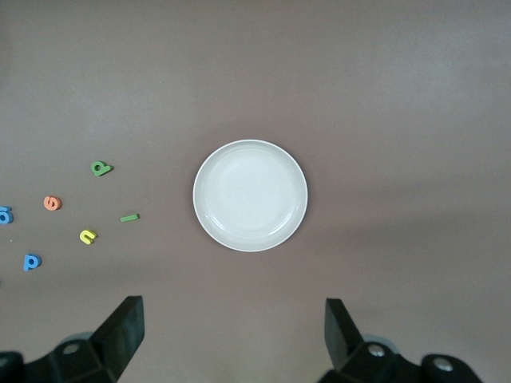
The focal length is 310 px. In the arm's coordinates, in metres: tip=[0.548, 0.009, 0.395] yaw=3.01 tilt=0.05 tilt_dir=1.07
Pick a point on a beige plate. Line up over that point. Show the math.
Beige plate: pixel (250, 195)
Where the gripper would land: (253, 190)
Gap right in the image ≈ -0.006 m
Gap up in the image ≈ -0.009 m
Image right, in the arm's axes = (cos(yaw), sin(yaw)) = (cos(3.01), sin(3.01)) = (-0.991, 0.131)
Image up, in the arm's axes = (-sin(yaw), cos(yaw)) = (-0.131, -0.991)
Move = gap right × image right + gap up × image up = -0.006 × (-0.991, 0.131) + (-0.009) × (-0.131, -0.991) = (0.007, 0.008) m
New position = tip + move = (0.548, 0.009) + (0.007, 0.008) = (0.555, 0.017) m
Distance to move = √(0.007² + 0.008²) = 0.011 m
Already lined up (within 0.02 m)? 0.011 < 0.02, so yes
